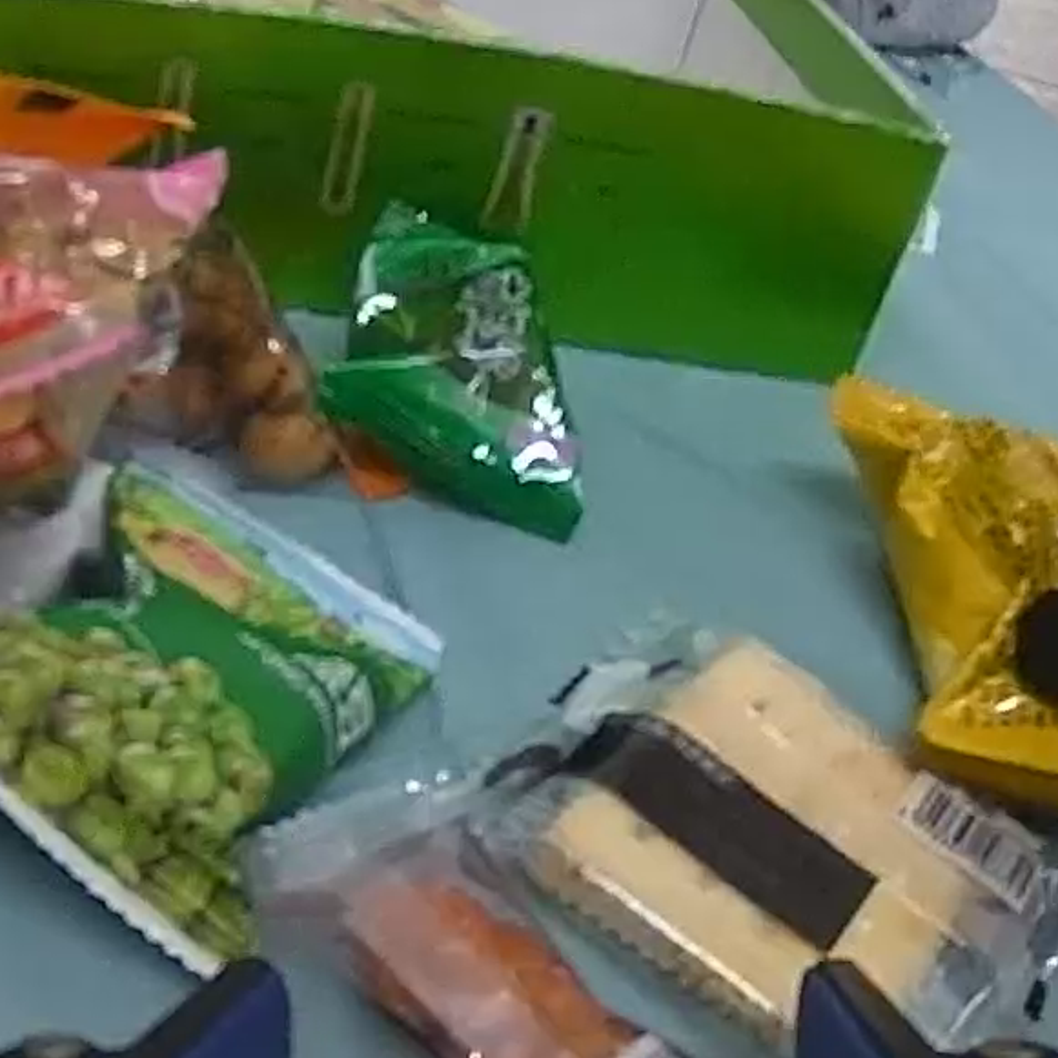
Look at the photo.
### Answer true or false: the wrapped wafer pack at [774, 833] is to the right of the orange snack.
true

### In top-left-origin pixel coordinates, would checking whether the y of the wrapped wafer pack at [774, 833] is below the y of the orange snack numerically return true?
yes

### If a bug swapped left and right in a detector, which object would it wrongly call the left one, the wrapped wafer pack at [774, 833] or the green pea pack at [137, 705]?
the wrapped wafer pack

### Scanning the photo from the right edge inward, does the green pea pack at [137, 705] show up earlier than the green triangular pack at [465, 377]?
no

